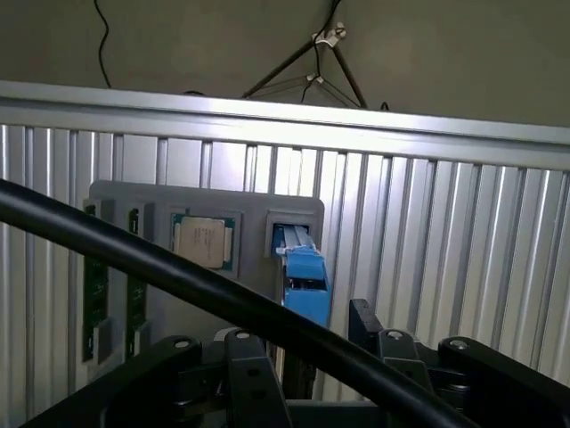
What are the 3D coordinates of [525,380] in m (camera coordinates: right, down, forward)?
(0.057, 0.039, 0.082)

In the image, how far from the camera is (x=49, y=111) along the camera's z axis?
0.31 m

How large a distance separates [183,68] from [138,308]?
98.7cm

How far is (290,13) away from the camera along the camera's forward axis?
1.09m

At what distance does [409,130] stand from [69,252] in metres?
0.33

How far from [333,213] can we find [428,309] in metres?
0.13

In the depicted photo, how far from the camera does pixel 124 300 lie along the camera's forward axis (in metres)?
0.29

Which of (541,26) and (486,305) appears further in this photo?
(541,26)

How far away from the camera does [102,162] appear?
0.31m

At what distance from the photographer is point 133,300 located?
29.7 cm

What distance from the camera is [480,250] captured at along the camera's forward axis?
1.037ft

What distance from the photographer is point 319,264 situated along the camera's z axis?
0.15m

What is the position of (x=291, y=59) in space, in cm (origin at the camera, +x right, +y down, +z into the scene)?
(1.8, -40.2, 88.6)

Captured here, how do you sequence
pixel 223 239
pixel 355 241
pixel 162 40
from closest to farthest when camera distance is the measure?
pixel 223 239 < pixel 355 241 < pixel 162 40

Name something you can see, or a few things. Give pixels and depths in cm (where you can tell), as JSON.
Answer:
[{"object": "disk", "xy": [305, 283], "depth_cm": 15.8}, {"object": "small square chip", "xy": [205, 241], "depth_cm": 29.3}, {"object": "black cable", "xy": [133, 258]}]

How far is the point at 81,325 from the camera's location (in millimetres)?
327

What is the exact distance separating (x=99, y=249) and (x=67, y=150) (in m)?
0.30

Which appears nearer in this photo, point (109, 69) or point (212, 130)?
point (212, 130)
